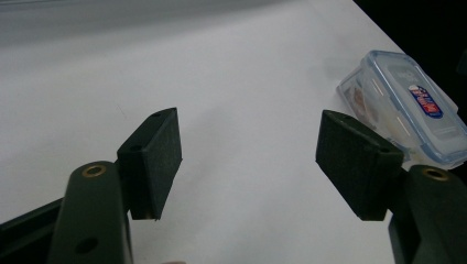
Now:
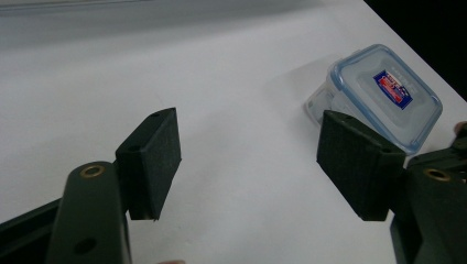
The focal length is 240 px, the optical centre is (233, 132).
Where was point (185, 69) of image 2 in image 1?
[152, 75]
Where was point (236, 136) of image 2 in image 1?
[210, 148]
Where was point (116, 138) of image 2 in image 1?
[69, 160]
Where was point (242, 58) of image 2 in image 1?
[217, 59]
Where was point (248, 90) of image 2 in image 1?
[223, 94]
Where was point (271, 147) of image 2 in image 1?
[249, 157]
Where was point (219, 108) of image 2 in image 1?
[191, 116]
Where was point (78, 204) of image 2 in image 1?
on the gripper
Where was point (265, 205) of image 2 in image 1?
[243, 222]
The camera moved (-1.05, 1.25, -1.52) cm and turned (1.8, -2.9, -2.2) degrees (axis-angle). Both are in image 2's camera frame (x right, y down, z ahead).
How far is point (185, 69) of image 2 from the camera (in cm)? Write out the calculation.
In image 1: (152, 75)
Lens distortion: small
Without the rotation = (152, 75) rotated by (-1.8, 2.9, 2.2) degrees = (168, 81)
Parallax in x = 168 - 185 = -17 px
Pixels from centre = 168 - 233 = -65 px
Depth = (focal length * move right - pixels from centre * move ahead) / parallax = (240 * (-1.05) - (-65) * (-1.52)) / (-17) = (-252 - 98.8) / (-17) = -350.8 / (-17) = 20.6 cm
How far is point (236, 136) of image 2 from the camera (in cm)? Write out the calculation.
In image 1: (210, 148)
Lens distortion: small
Without the rotation = (210, 148) rotated by (-1.8, 2.9, 2.2) degrees = (221, 155)
Parallax in y = 155 - 136 = 19 px
Pixels from centre = 155 - 132 = 23 px
Depth = (focal length * move down - pixels from centre * move ahead) / parallax = (240 * 1.25 - 23 * (-1.52)) / 19 = (300 - (-34.96)) / 19 = 334.96 / 19 = 17.6 cm
